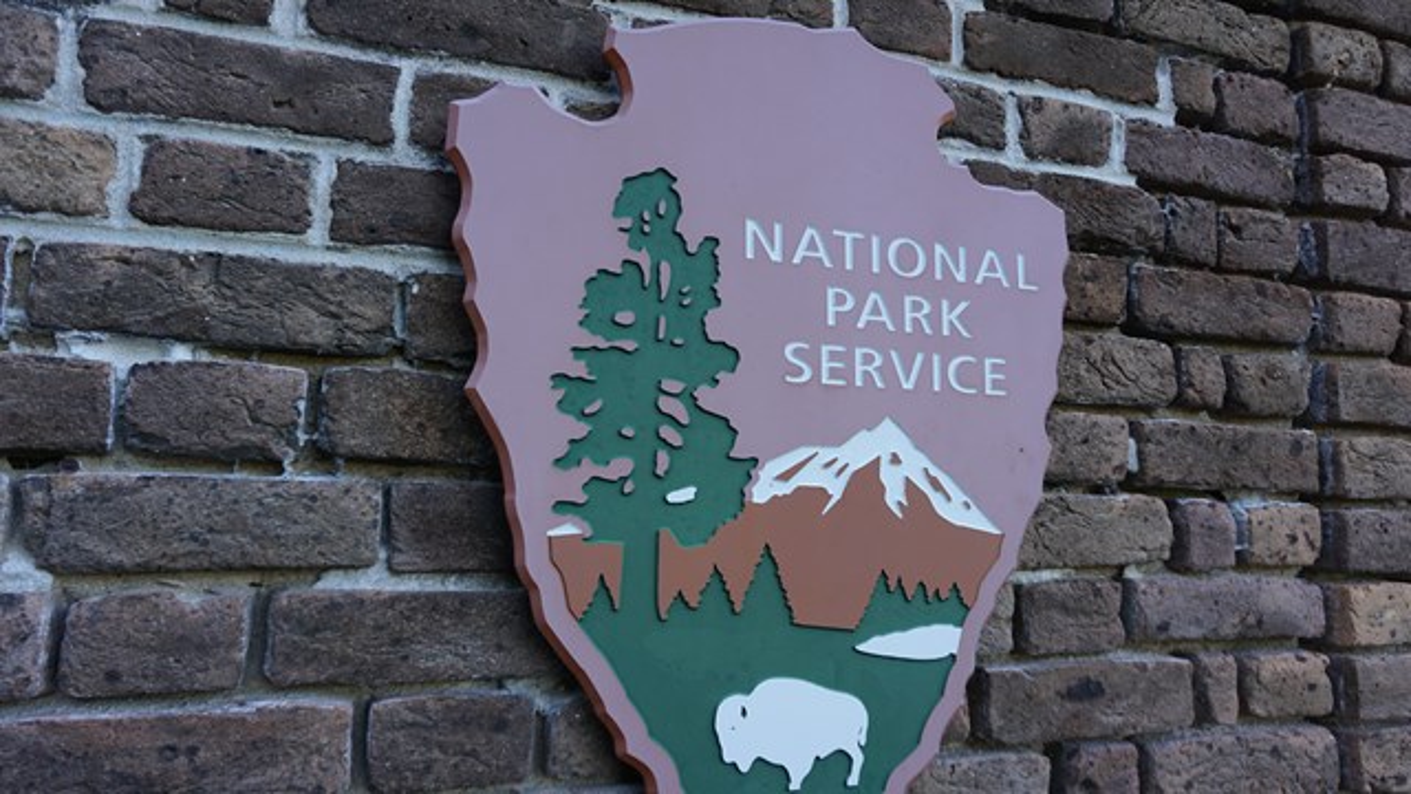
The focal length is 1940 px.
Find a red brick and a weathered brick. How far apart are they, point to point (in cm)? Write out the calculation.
Red brick: at (197, 523), depth ≈ 101.2 cm
Weathered brick: at (214, 298), depth ≈ 103.2 cm
Offset across the image ≈ 11.9 cm
Depth offset = 103.2 − 101.2 = 2.0 cm
Straight-line distance = √(offset across the image² + depth offset²) = √(11.9² + 2.0²) = 12.1 cm
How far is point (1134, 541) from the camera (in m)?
1.238
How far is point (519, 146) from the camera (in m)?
1.077
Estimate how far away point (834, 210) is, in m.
1.159
